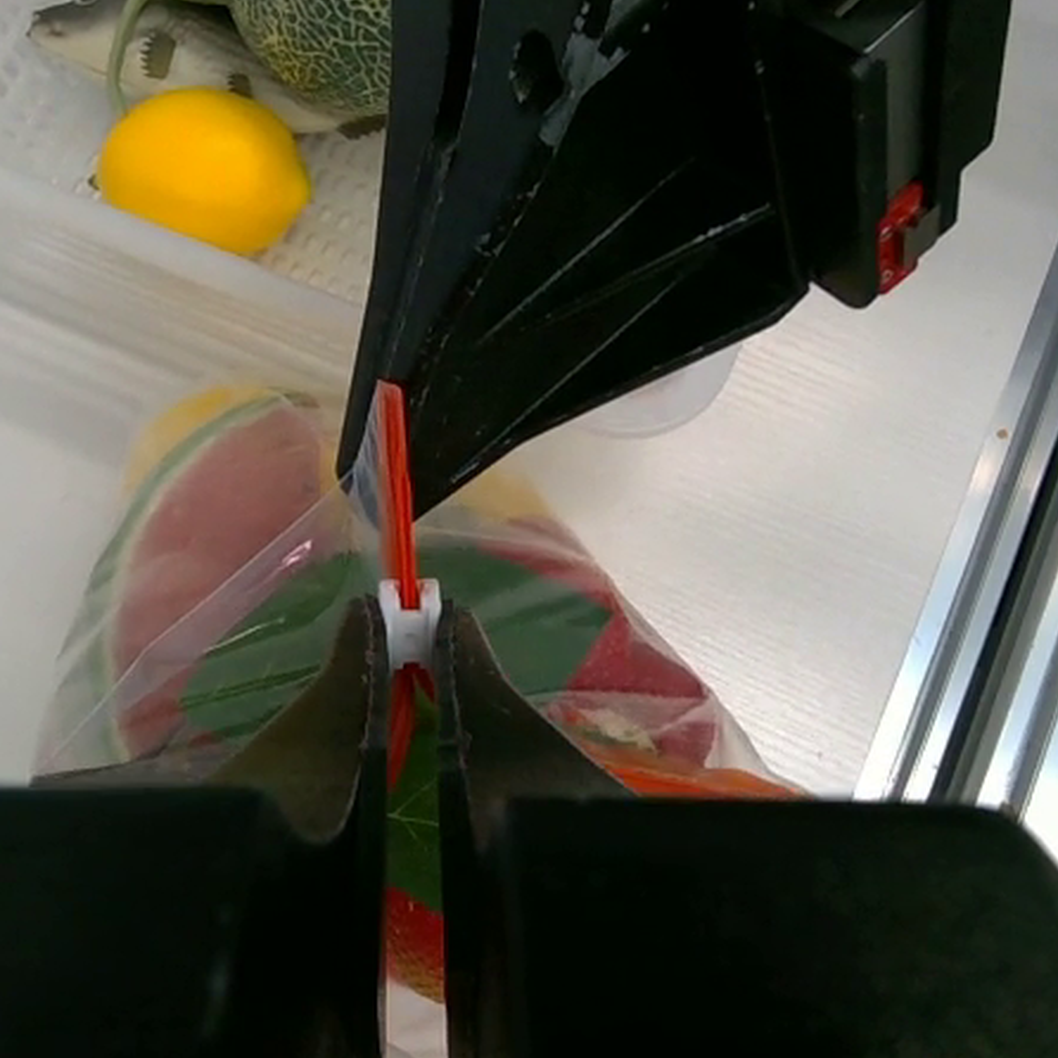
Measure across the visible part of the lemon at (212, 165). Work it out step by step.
True span ~ 8.2 cm
Edge pixels: (114, 126), (308, 203)
Apparent span = sqrt((308 - 114)**2 + (203 - 126)**2) = 209 px
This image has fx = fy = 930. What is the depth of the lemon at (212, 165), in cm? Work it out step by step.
Distance from the camera = focal length * true span / apparent span = 930 * 8.2 / 209 = 36.5 cm
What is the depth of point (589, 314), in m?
0.15
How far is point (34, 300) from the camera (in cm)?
42.3
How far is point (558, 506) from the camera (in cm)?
39.4
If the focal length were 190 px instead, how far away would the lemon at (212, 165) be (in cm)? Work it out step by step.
Distance from the camera = focal length * true span / apparent span = 190 * 8.2 / 209 = 7.5 cm
